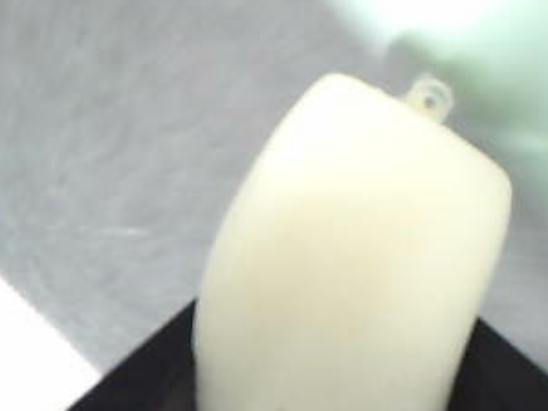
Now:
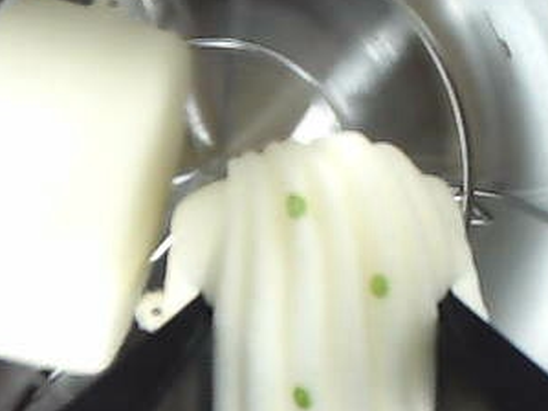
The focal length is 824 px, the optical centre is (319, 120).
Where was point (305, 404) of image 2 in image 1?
out of view
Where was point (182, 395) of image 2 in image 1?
on the gripper
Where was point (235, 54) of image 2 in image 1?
out of view
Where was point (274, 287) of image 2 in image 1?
out of view
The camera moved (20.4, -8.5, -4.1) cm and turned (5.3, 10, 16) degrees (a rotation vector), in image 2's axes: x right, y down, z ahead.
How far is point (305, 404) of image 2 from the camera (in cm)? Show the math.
Match in image 1: out of view, so can't triangulate
Estimated depth ≈ 11.1 cm
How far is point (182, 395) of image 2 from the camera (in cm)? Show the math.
Match in image 1: it moves with the camera, so can't triangulate
Estimated depth ≈ 9.9 cm
